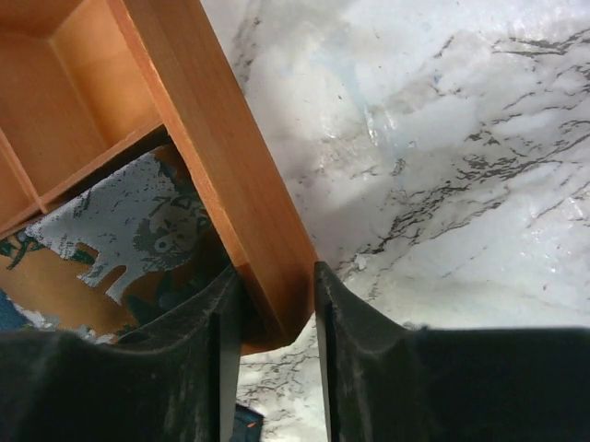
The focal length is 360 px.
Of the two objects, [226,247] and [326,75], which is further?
[326,75]

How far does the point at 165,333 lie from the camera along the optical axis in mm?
78

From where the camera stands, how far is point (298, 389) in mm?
196

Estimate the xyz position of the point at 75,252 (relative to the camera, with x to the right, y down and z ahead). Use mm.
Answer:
(-71, 9, 114)

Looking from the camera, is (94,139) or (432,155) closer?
(432,155)

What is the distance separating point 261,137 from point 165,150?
0.133 ft

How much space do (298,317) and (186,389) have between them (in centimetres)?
6.9

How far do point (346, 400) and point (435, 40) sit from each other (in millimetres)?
118

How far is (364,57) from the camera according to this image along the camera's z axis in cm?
13.4

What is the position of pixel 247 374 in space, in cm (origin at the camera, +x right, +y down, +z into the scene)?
(-2.9, 8.7, 20.7)

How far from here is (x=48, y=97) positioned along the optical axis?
16.6 centimetres

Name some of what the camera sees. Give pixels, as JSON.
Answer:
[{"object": "grey-patterned tie", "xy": [128, 231]}]

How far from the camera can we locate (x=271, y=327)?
12.6 centimetres

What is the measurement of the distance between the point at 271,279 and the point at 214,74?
7.8 cm

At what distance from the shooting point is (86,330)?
0.378 ft

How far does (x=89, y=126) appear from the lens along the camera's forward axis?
6.98 inches

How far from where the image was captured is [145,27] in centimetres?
11.1

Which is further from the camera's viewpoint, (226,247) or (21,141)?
(21,141)
